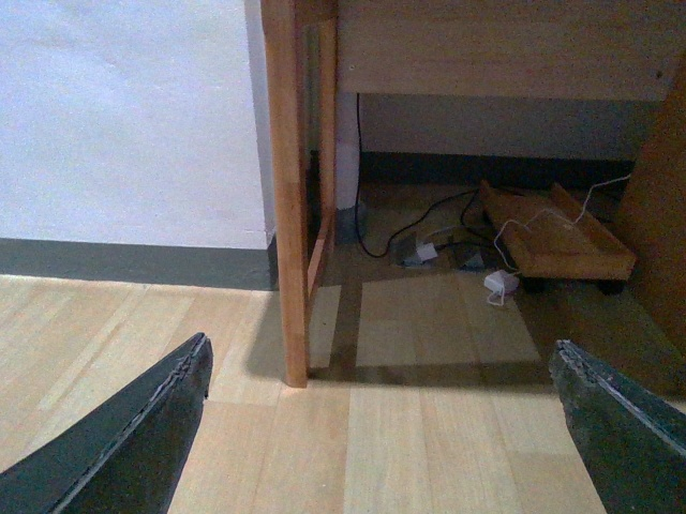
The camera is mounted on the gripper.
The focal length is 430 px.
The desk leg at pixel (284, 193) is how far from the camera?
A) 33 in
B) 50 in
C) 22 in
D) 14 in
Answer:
C)
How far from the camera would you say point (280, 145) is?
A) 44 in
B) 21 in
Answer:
B)
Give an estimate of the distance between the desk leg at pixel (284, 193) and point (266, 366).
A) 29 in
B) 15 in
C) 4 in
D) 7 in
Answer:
B)
